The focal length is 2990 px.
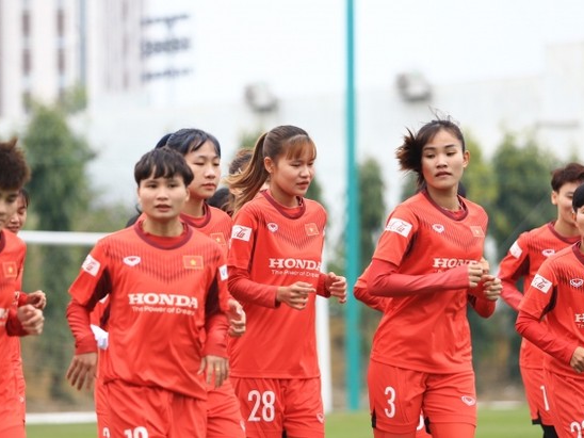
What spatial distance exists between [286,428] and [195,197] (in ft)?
4.34

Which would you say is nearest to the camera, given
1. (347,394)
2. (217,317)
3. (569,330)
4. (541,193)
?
(217,317)

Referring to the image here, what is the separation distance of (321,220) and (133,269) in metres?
3.09

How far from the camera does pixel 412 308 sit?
1625cm

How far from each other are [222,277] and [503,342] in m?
36.6

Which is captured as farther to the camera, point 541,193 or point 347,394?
point 541,193

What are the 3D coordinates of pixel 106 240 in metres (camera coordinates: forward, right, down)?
(13.88, -0.86, 0.10)

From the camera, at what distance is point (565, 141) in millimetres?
59180

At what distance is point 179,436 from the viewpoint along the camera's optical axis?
1387cm

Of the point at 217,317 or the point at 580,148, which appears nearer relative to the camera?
the point at 217,317

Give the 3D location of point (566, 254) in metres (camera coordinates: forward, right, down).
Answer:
(16.73, 1.54, 0.20)

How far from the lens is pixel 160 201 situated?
13.8 meters

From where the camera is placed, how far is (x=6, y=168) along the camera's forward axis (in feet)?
43.0

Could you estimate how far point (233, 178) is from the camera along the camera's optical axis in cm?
1742

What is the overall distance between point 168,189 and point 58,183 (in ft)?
120

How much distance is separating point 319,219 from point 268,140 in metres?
0.55

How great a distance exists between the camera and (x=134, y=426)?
1365 centimetres

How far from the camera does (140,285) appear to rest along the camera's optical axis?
1369 centimetres

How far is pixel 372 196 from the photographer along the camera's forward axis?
5559 centimetres

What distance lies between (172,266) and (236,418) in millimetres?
1491

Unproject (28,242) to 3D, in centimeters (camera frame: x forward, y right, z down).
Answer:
(3707, -327, 29)

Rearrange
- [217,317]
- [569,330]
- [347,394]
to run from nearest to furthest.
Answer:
[217,317], [569,330], [347,394]

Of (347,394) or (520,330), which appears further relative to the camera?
(347,394)
